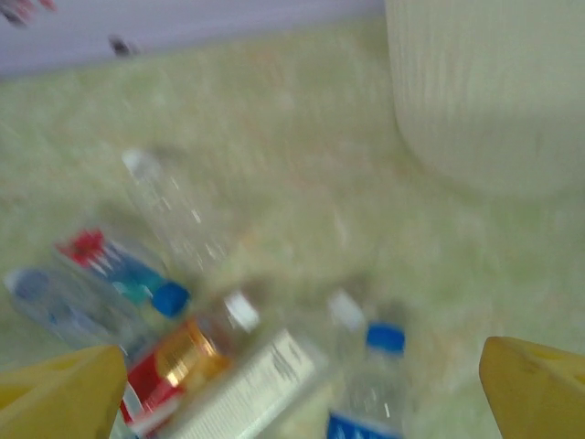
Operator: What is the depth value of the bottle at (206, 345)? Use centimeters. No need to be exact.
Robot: Close to 28 cm.
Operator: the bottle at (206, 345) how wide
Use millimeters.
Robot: About 51 mm.
